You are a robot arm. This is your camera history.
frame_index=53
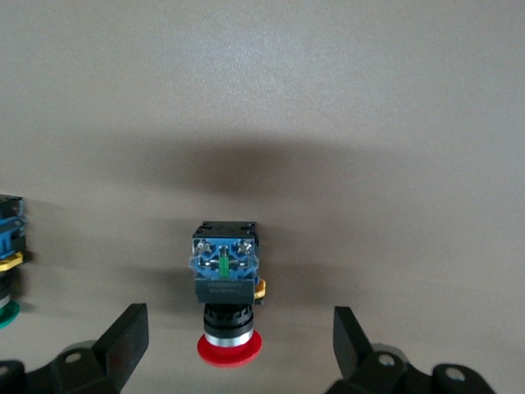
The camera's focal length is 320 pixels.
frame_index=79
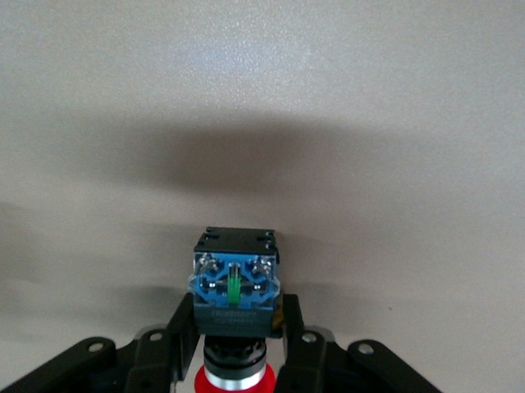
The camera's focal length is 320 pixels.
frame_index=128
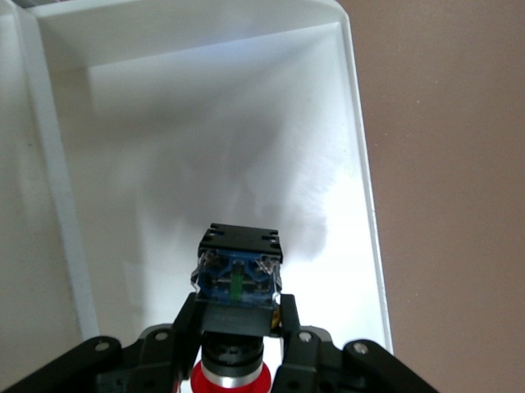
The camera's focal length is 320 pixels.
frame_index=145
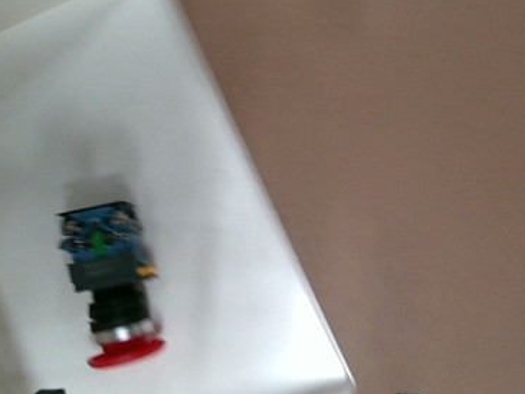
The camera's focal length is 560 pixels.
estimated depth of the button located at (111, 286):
29.4 cm
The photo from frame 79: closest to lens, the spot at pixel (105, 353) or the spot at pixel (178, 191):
the spot at pixel (105, 353)
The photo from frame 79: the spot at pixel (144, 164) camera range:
13.8 cm
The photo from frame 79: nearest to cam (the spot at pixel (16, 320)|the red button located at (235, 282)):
the red button located at (235, 282)
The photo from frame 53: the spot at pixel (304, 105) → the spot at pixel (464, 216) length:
11.7 cm
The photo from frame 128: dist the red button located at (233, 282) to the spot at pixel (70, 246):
11.1 cm
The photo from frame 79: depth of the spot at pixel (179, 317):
13.3 cm
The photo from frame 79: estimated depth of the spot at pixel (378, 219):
14.7 cm
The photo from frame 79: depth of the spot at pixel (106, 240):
14.8 cm
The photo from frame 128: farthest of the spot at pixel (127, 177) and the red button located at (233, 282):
the spot at pixel (127, 177)
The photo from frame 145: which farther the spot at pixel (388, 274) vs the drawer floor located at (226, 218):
the spot at pixel (388, 274)
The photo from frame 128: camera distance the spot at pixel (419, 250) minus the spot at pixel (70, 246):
15.9 cm
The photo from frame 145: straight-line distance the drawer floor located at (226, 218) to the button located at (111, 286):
7.1 cm
